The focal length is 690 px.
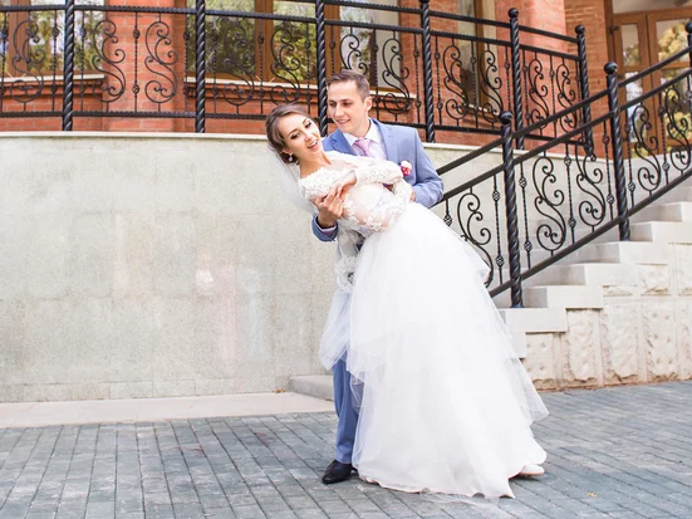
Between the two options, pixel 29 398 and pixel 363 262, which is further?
pixel 29 398

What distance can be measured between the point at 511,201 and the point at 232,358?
2923 millimetres

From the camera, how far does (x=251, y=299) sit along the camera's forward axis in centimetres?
643

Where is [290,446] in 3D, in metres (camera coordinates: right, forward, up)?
(-0.33, 4.14, -1.13)

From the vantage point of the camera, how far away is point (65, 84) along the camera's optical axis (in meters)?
6.85

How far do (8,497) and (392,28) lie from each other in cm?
605

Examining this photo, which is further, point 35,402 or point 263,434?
point 35,402

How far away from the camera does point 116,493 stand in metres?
3.15

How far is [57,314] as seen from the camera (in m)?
6.16

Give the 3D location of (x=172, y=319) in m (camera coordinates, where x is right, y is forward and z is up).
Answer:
(-1.58, 6.29, -0.55)

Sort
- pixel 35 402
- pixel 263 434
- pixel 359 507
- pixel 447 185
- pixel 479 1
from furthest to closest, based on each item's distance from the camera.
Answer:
pixel 479 1, pixel 447 185, pixel 35 402, pixel 263 434, pixel 359 507

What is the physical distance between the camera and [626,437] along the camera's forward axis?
13.6ft

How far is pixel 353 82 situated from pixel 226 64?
693 centimetres

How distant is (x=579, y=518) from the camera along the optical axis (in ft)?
8.72

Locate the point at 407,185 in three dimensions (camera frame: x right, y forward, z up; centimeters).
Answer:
(30, 335, 36)

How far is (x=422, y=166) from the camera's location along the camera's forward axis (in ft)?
11.9

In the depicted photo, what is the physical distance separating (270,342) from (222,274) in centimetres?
77

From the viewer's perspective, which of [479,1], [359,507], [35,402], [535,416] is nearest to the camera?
[359,507]

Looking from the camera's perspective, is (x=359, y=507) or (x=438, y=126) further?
(x=438, y=126)

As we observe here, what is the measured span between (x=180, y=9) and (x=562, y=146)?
227 inches

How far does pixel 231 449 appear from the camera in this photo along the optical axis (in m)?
4.09

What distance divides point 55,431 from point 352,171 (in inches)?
120

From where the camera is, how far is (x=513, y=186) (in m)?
6.22
